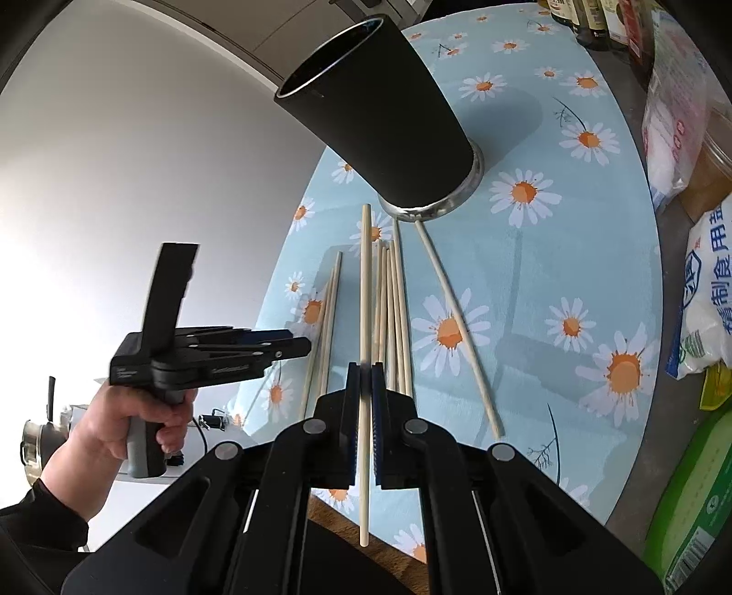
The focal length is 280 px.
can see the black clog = No.
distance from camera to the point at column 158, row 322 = 16 centimeters.
